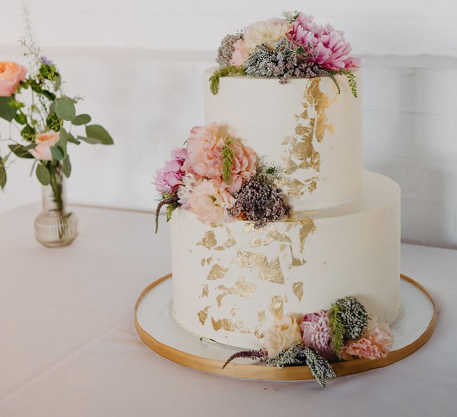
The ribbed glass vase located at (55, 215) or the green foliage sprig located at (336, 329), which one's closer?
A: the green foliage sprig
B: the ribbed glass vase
A

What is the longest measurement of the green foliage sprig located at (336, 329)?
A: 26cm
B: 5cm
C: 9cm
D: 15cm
B

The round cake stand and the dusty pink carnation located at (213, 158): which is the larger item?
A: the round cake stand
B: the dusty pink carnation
A

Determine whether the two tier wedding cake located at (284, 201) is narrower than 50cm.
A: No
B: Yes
B

